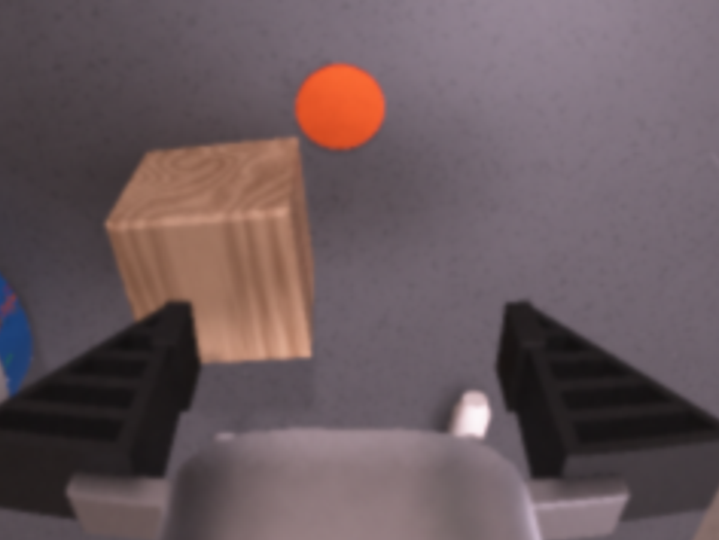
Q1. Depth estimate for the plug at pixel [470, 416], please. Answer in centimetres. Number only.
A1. 24.6

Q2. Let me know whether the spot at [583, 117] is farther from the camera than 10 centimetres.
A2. Yes

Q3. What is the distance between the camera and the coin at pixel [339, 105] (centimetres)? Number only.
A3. 18.8

